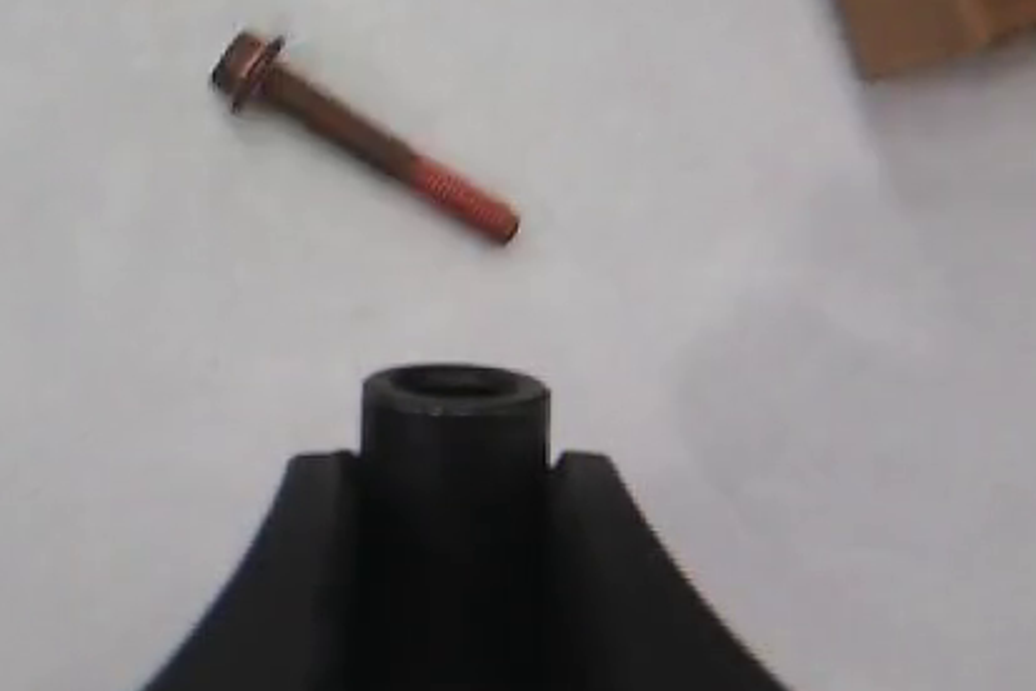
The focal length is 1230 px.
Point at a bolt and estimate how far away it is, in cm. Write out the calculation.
Position in the image: (364, 141)
Opposite edges: (220, 55), (512, 205)
Size in the image = √((512 − 220)² + (205 − 55)²) = 328 px
True size ≈ 7.3 cm
Distance = focal length × true size / size in the image = 1230 × 7.3 / 328 = 27.4 cm
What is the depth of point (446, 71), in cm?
28.2
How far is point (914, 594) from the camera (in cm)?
28.6
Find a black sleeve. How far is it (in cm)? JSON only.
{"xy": [454, 589], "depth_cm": 10.4}
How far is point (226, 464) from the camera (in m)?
0.274
